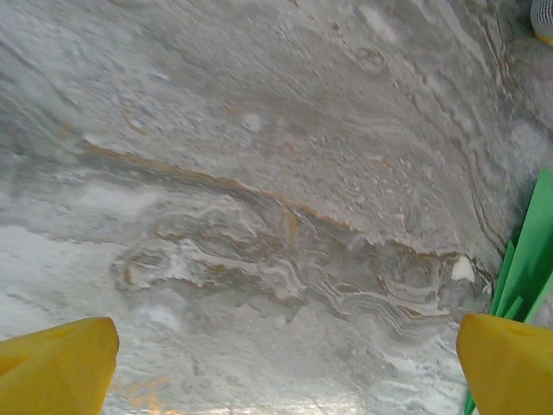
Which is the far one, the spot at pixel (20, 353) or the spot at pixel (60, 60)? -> The spot at pixel (60, 60).
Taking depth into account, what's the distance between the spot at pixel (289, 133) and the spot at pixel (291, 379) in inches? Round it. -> 6 inches.
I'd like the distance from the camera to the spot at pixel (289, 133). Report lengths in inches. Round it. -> 8 inches.
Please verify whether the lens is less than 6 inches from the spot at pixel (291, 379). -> No.
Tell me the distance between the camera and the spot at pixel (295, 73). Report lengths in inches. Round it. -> 8 inches.
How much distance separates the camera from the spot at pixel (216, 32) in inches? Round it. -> 7 inches.
